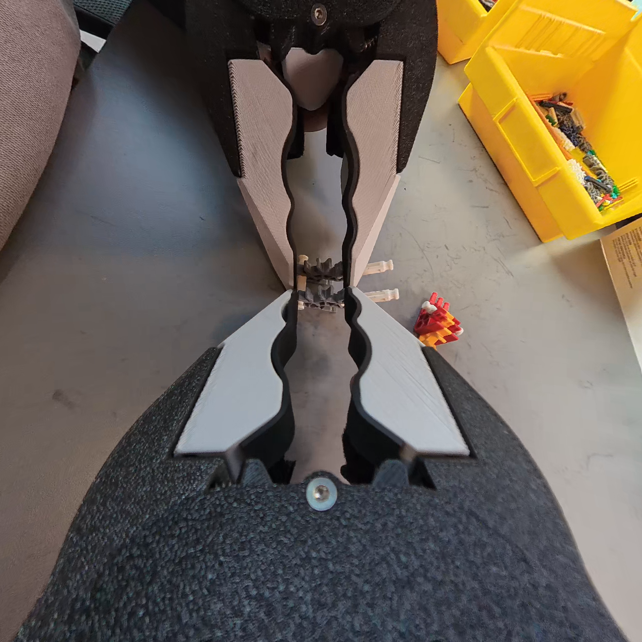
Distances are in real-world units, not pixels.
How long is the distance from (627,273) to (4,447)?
53.4cm

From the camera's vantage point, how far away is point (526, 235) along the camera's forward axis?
0.930 feet

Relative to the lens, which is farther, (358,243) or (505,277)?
(505,277)

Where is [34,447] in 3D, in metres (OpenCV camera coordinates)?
(-0.111, 0.049, 0.104)

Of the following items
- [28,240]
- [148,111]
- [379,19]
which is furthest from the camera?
[148,111]

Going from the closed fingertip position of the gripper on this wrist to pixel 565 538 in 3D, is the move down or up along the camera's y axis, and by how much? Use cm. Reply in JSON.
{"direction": "down", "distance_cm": 5.4}

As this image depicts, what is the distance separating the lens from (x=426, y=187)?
0.24m

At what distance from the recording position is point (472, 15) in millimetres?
271

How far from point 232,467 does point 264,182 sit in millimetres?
115

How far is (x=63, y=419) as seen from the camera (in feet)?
0.36

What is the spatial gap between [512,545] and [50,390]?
0.16 metres

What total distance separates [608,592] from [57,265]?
15.62 inches

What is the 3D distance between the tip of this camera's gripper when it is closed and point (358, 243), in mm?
35

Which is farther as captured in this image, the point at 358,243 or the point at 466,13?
the point at 466,13

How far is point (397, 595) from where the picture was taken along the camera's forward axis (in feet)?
0.13

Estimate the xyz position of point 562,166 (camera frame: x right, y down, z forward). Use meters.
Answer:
(0.215, -0.138, 0.240)

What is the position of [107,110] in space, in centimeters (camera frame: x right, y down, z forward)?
(-12.0, -11.9, 15.1)

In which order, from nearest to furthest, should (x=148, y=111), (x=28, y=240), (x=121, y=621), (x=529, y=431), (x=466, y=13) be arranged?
(x=121, y=621) → (x=28, y=240) → (x=148, y=111) → (x=529, y=431) → (x=466, y=13)

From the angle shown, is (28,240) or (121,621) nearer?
(121,621)

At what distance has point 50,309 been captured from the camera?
0.386 feet

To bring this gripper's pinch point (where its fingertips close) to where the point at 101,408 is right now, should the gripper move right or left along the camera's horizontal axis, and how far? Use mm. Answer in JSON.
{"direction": "left", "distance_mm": 94}

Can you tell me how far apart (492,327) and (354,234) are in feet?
0.52

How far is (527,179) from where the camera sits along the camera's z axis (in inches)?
10.67

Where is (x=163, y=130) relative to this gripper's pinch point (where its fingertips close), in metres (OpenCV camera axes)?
(-0.094, -0.099, 0.008)

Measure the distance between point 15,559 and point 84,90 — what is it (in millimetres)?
220

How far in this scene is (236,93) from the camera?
108mm

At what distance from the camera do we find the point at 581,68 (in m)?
0.37
